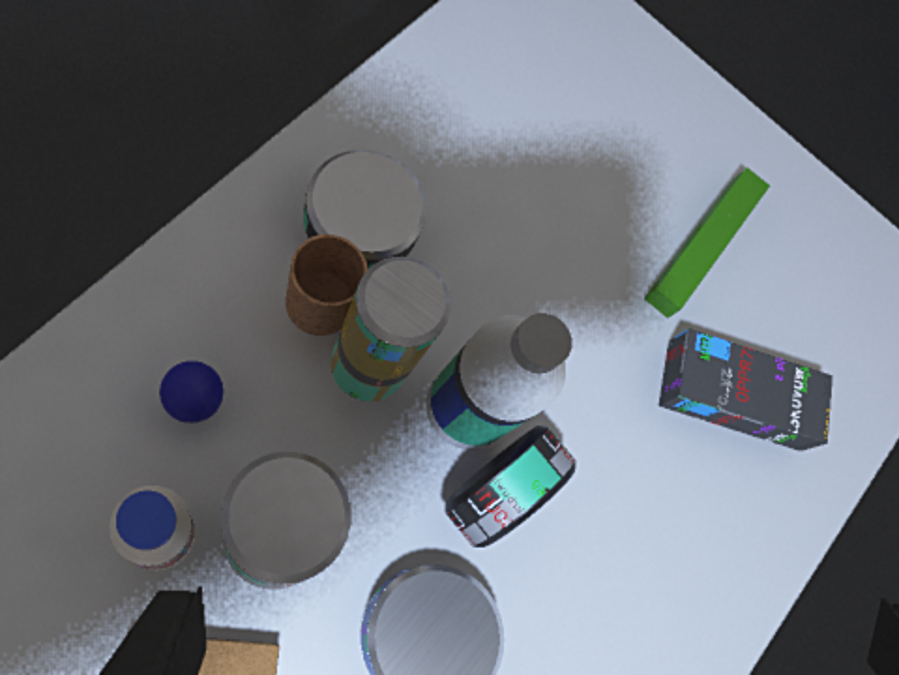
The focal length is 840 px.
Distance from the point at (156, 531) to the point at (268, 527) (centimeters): 6.4 centimetres
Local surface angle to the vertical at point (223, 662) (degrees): 90 degrees
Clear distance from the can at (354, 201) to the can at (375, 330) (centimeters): 4.0 centimetres
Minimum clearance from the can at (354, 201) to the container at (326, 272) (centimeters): 0.4 centimetres
